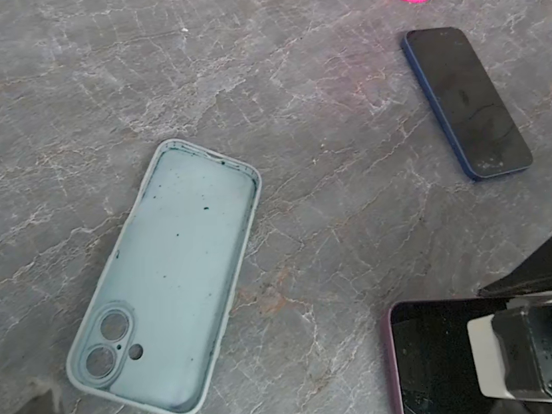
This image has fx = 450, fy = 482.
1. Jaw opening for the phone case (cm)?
About 7.9 cm
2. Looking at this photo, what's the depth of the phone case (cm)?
About 27.0 cm
